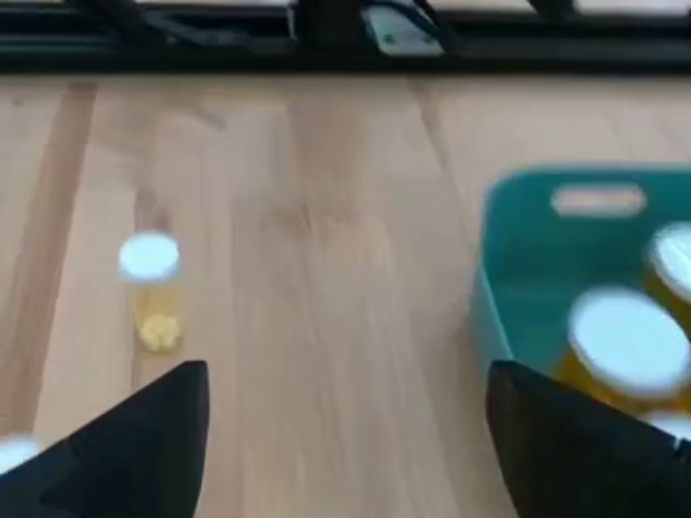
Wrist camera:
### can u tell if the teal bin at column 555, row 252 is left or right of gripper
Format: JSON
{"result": "right"}

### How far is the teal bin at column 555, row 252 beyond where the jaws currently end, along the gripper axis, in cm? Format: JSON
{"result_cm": 21.9}

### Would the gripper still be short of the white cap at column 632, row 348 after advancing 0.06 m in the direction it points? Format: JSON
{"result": true}

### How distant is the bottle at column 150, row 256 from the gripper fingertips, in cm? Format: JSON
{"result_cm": 17.7}

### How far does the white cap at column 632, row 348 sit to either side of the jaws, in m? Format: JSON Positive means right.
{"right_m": 0.125}

